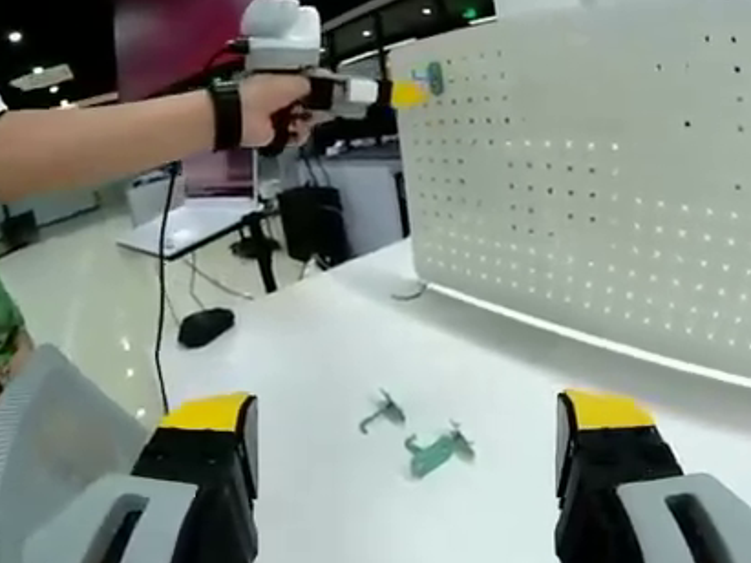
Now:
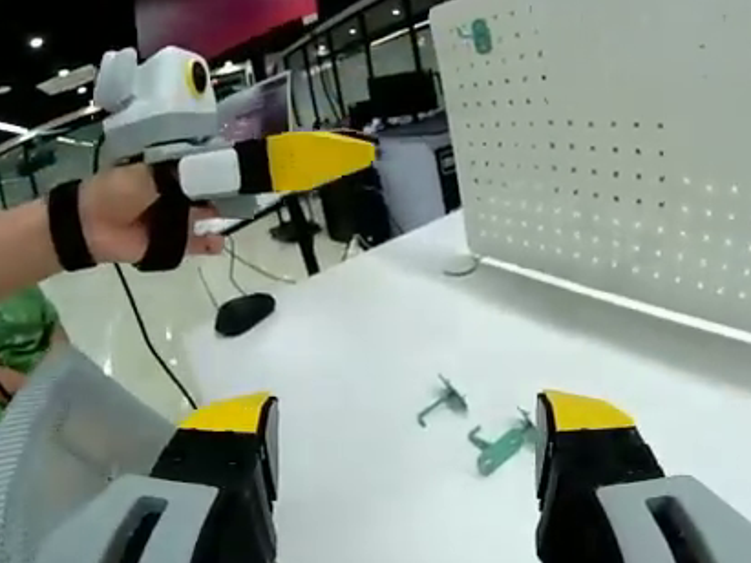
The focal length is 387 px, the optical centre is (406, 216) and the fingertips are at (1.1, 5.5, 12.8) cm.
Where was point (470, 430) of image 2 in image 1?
[406, 438]
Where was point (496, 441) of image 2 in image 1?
[427, 448]
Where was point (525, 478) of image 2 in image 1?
[458, 483]
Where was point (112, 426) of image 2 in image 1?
[89, 428]
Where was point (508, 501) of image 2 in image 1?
[443, 505]
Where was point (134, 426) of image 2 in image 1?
[109, 429]
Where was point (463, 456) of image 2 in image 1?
[399, 461]
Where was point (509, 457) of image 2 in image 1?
[440, 463]
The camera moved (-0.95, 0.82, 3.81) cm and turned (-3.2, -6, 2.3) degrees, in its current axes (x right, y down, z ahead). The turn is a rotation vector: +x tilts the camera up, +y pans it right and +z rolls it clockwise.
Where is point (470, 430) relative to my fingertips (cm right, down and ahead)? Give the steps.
Match in image 1: (406, 438)
Lens distortion: too large to triangulate
Estimated depth: about 28.0 cm
Right of the camera: about 5.3 cm
Down from the camera: about 17.6 cm
Offset = (right, down, depth) - fingertips = (5.3, 17.6, 28.0) - (1.1, 5.5, 12.8) = (4.2, 12.1, 15.2) cm
Between the fingers? no
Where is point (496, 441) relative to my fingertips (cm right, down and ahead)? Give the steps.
Match in image 1: (427, 448)
Lens distortion: too large to triangulate
Estimated depth: about 23.9 cm
Right of the camera: about 6.5 cm
Down from the camera: about 16.2 cm
Offset = (right, down, depth) - fingertips = (6.5, 16.2, 23.9) - (1.1, 5.5, 12.8) = (5.4, 10.7, 11.1) cm
Between the fingers? no
